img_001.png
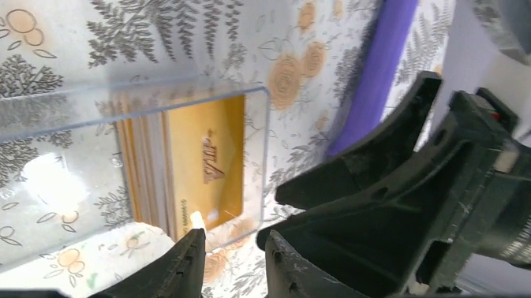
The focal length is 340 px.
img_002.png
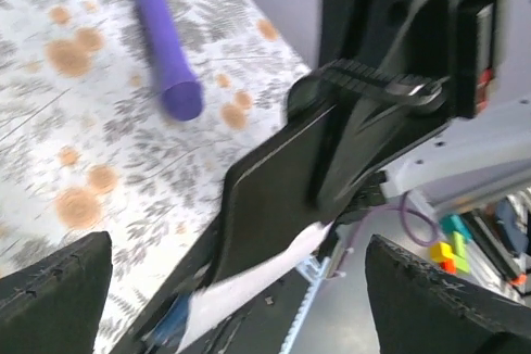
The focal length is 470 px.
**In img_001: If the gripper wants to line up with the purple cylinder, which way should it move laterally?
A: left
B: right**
B

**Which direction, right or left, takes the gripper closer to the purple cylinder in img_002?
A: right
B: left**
B

